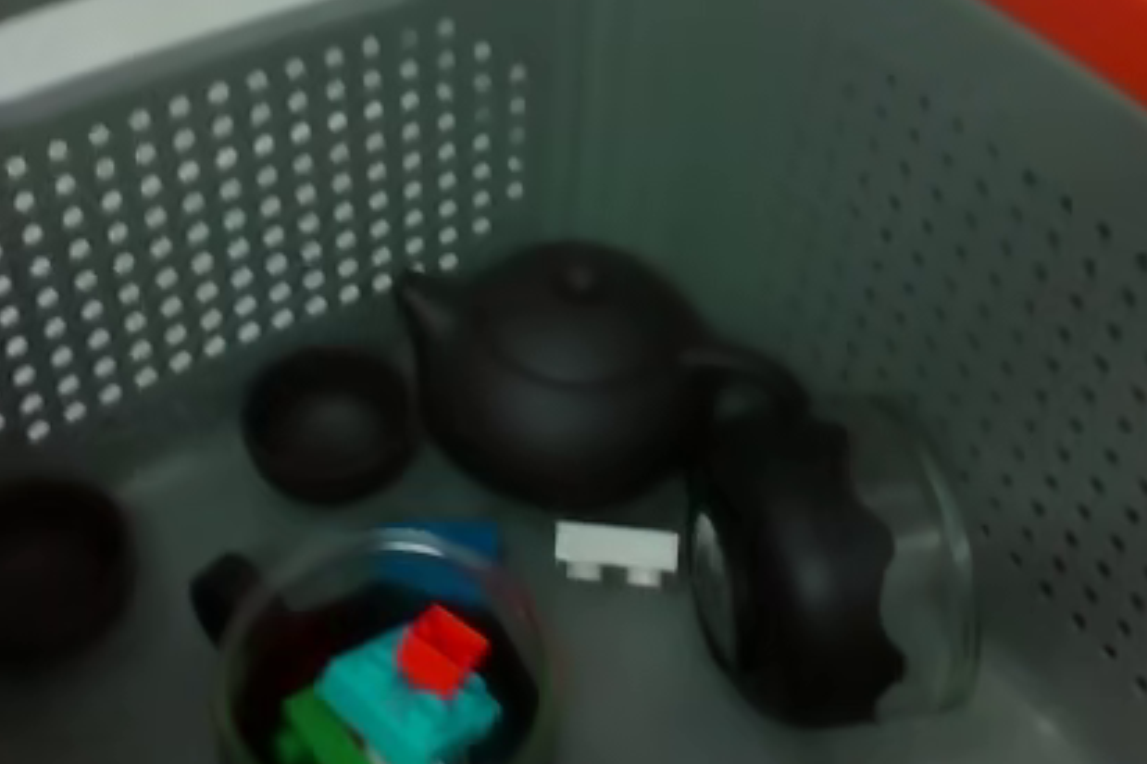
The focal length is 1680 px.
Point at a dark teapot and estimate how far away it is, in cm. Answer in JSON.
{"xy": [567, 368], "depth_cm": 41.7}
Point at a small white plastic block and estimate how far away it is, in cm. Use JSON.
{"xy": [587, 548], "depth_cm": 43.6}
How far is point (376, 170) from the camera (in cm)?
43.7
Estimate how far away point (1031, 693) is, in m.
0.414
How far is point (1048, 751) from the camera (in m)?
0.407
